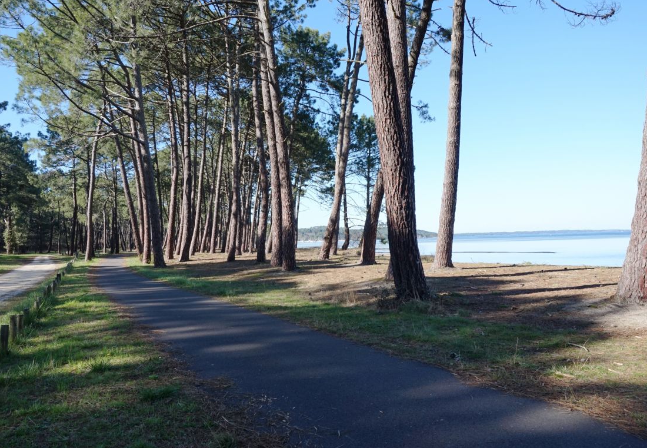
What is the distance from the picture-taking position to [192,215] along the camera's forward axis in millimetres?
27616

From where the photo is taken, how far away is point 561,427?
3.36 metres

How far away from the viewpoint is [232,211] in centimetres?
2570

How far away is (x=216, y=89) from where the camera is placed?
2248 cm

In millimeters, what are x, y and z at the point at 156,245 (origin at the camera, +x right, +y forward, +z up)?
(-8322, 21160, -1089)

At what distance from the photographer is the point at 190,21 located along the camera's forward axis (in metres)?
14.7

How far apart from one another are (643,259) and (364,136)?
29.2 meters

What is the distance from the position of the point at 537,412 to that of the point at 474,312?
4.11 meters

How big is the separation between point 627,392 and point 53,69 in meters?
22.3

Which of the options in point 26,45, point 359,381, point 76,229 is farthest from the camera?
point 76,229

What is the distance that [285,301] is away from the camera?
9780 mm

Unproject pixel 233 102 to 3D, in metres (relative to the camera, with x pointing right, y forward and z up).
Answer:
(-4.41, 20.98, 5.89)

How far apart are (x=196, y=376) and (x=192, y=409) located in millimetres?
1033

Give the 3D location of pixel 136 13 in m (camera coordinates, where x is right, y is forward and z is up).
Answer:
(-5.73, 13.13, 6.43)

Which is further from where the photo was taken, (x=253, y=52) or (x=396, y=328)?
(x=253, y=52)

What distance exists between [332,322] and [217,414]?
3868 mm

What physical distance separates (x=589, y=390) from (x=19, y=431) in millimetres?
4944

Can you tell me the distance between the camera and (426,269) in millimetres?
14308

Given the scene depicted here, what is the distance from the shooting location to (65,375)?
184 inches

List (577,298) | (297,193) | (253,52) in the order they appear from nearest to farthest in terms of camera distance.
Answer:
(577,298)
(253,52)
(297,193)

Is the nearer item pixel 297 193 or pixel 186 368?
pixel 186 368

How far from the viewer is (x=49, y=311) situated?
8915 millimetres

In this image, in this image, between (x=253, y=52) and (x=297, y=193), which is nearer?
(x=253, y=52)
